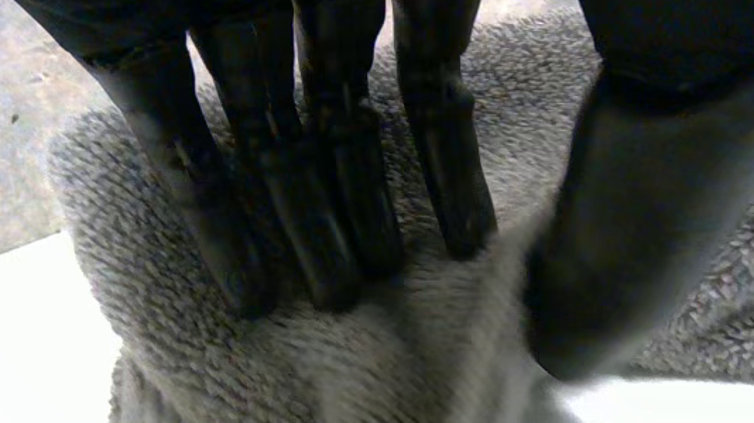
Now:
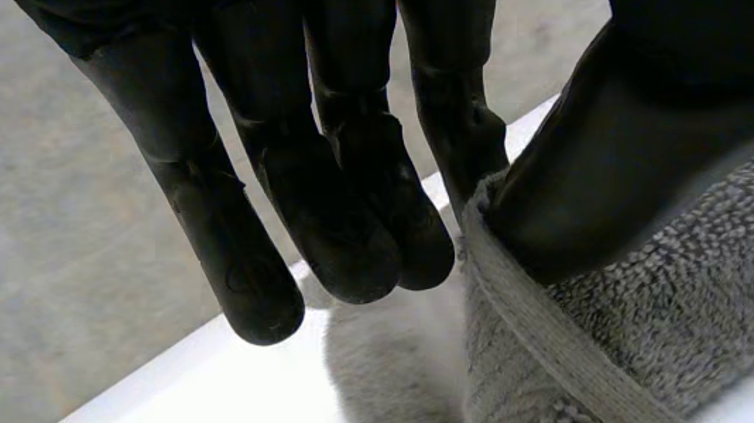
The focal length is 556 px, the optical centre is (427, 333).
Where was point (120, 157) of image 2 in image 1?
out of view
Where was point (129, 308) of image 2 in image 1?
out of view
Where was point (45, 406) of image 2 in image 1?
out of view
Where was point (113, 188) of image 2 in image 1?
out of view
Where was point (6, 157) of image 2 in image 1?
out of view
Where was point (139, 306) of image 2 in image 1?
out of view
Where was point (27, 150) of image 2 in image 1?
out of view
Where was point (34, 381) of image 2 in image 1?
out of view
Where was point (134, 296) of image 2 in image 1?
out of view
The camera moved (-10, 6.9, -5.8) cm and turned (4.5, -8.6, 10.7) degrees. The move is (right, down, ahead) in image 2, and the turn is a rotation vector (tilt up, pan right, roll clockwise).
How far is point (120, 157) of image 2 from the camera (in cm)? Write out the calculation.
In image 1: out of view, so can't triangulate
Depth: about 54.2 cm
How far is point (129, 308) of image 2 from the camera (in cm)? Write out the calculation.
In image 1: out of view, so can't triangulate
Depth: about 57.5 cm
